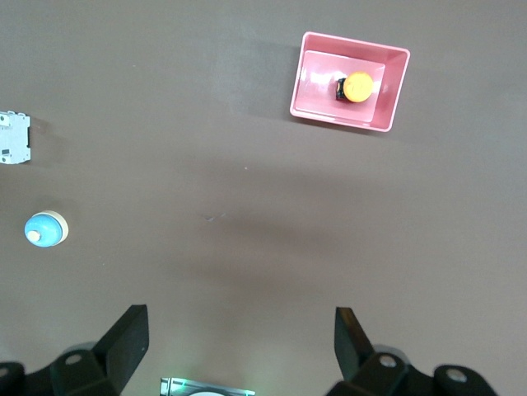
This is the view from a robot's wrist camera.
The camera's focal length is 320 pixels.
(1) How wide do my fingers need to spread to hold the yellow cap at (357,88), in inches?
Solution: roughly 1.5 inches
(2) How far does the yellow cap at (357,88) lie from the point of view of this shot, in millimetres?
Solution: 420 millimetres or so.
